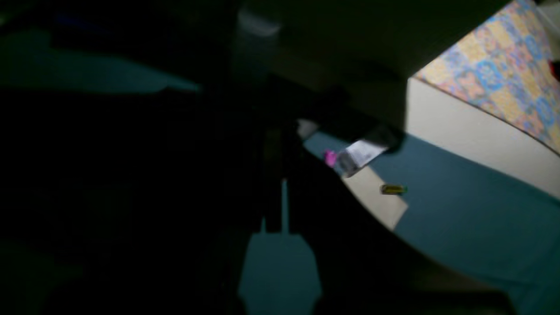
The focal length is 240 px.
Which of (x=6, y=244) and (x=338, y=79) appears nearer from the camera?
(x=6, y=244)

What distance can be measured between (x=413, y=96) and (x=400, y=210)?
0.27 metres

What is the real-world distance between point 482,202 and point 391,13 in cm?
44.5

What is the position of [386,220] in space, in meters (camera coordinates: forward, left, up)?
(0.450, -0.199, -0.117)

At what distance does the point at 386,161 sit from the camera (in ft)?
1.59

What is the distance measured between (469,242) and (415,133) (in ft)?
0.81

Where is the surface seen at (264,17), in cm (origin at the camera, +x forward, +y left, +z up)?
(33.3, 2.1, 19.3)

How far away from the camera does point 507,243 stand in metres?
0.52

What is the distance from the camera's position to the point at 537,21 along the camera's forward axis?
0.82 m

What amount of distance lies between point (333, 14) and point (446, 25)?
181mm

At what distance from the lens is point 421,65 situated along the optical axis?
0.49 m

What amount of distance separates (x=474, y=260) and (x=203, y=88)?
2.042 ft

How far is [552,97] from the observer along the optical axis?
71.6 cm

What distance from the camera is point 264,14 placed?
13.16 inches

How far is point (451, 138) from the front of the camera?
1.798 feet

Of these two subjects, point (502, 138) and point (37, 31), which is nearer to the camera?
point (37, 31)

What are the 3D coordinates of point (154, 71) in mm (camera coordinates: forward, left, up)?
(400, 208, 143)

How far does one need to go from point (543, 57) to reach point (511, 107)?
12.83 inches

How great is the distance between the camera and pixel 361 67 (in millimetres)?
529

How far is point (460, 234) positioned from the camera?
0.49 m
